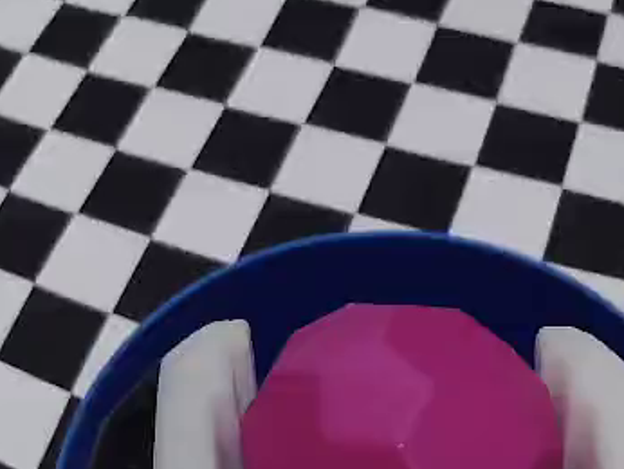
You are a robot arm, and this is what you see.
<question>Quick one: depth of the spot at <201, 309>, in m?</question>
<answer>0.163</answer>
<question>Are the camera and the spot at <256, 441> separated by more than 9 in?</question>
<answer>No</answer>
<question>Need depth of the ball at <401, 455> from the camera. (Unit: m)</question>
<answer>0.090</answer>
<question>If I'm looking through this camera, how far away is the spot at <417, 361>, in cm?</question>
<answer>9.8</answer>
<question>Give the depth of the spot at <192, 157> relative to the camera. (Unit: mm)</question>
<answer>223</answer>
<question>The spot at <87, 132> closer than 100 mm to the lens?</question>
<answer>No</answer>
